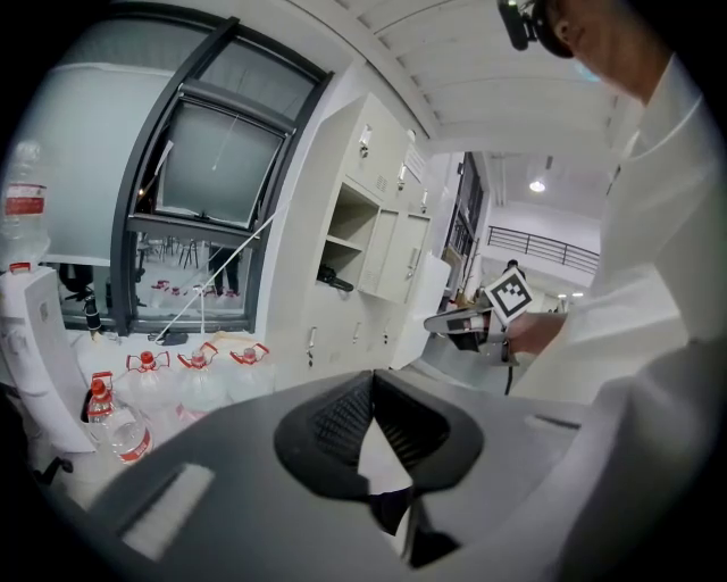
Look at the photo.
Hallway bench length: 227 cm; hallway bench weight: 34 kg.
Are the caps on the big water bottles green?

No, they're red.

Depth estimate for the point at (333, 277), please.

approximately 774 millimetres

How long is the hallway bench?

227 cm

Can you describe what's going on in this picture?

A fisheye view shows an indoor room with a dark gripper in the foreground and a person in white clothing on the right. Storage cabinets stand beside a dark-framed window, and several large water bottles are gathered below it. Further back, the room opens towards an upper level with a railing.

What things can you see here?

Water bottles, cabinets, a window, a person, a black-and-white square marker, a railing and a gripper.

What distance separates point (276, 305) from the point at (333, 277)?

approximately 340 millimetres

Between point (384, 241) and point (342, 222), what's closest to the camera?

point (384, 241)

